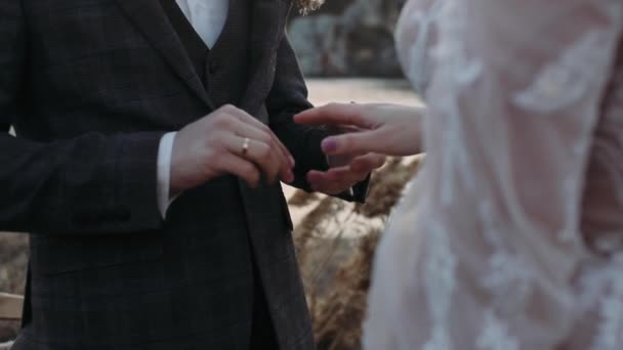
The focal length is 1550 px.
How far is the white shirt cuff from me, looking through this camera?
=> around 2.02 m
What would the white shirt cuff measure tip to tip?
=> around 0.11 m
